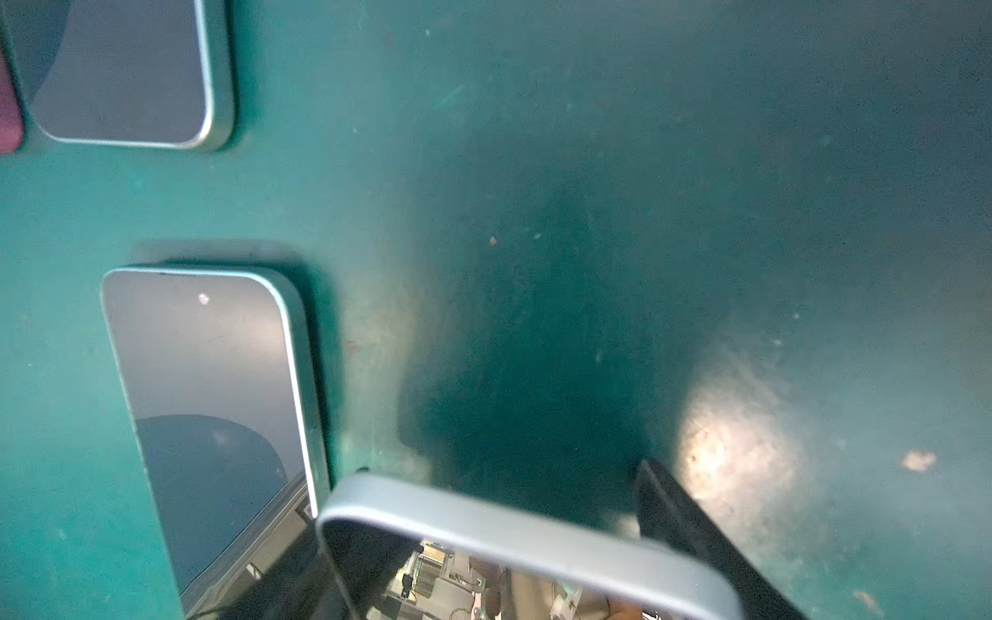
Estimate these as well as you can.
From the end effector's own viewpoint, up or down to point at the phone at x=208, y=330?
Up.
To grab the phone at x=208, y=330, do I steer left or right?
Left.
